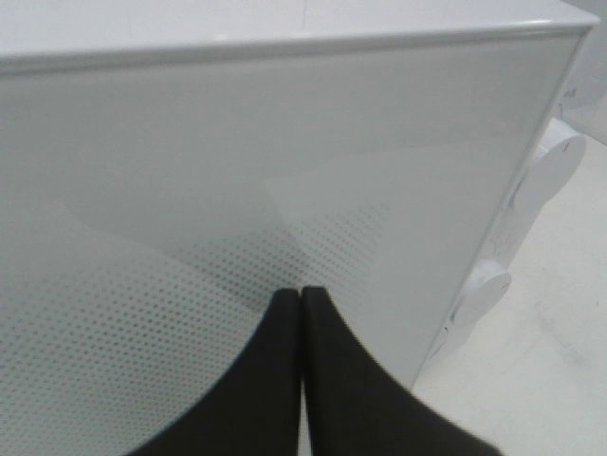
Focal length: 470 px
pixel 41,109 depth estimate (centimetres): 8
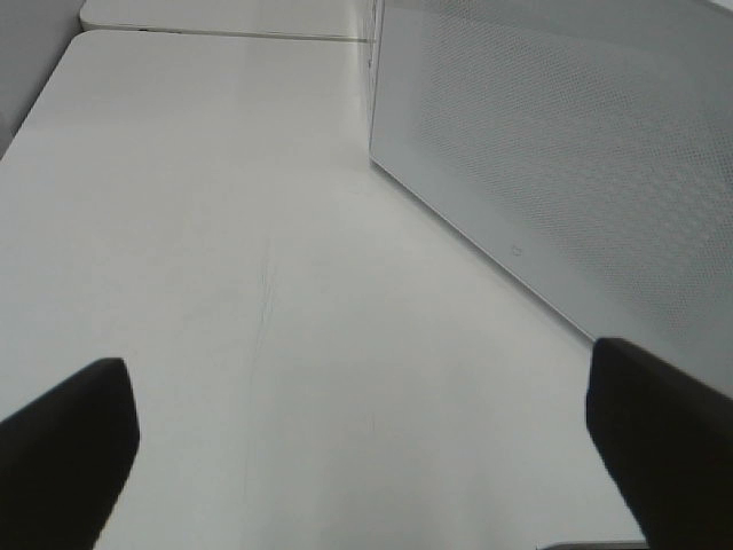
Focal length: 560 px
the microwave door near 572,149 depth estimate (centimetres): 35
